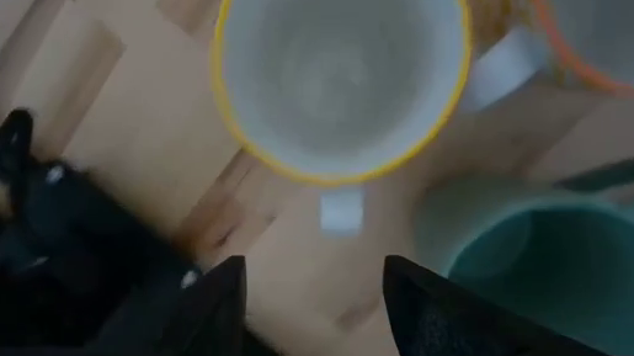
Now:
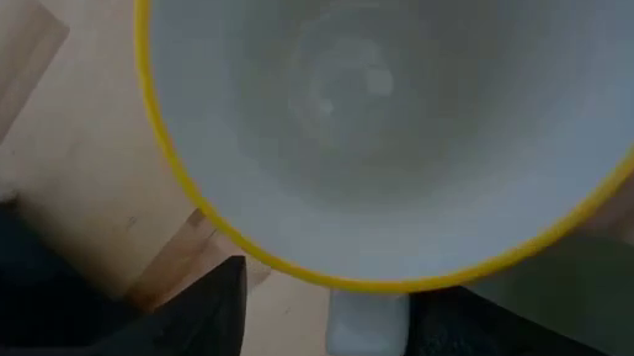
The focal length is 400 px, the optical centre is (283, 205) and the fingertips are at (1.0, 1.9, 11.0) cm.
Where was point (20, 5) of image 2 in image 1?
[88, 30]
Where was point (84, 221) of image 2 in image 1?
[141, 184]
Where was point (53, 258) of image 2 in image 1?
[121, 213]
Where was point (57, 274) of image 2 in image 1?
[124, 227]
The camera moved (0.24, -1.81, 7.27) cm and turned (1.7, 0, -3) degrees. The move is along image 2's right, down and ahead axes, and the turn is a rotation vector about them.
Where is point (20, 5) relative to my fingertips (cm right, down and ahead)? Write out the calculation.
In image 1: (88, 30)
Lens distortion: small
With the camera's turn undone = (88, 30) rotated by (-1.7, 0, 3) degrees = (99, 34)
Disparity in x = 99 − 20 = 79 px
Pixels from centre = 99 − 283 = -184 px
Depth = (focal length × move right − pixels from centre × move ahead) / disparity = (400 × 0.24 − (-184) × 7.27) / 79 = (96 − (-1337.68)) / 79 = 1433.68 / 79 = 18.1 cm
Right of the camera ≈ -12.1 cm
Down from the camera ≈ -9.1 cm
From the fingertips = (right, down, depth) − fingertips = (-12.1, -9.1, 18.1) − (1.0, 1.9, 11.0) = (-13.1, -11.0, 7.1) cm
Between the fingers? no
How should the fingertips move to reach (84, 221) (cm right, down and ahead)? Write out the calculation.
In image 1: (141, 184)
Lens distortion: small
With the camera's turn undone = (141, 184) rotated by (-1.7, 0, 3) degrees = (142, 188)
Disparity in x = 142 − 84 = 58 px
Pixels from centre = 142 − 283 = -141 px
Depth = (focal length × move right − pixels from centre × move ahead) / disparity = (400 × 0.24 − (-141) × 7.27) / 58 = (96 − (-1025.07)) / 58 = 1121.07 / 58 = 19.3 cm
Right of the camera = (x − centre x) × depth / focal length = (84 − 283) × 19.3 / 400 = -9.6 cm
Down from the camera = (y − centre y) × depth / focal length = (221 − 205) × 19.3 / 400 = 0.8 cm
From the fingertips = (right, down, depth) − fingertips = (-9.6, 0.8, 19.3) − (1.0, 1.9, 11.0) = (-10.6, -1.1, 8.3) cm
Between the fingers? no
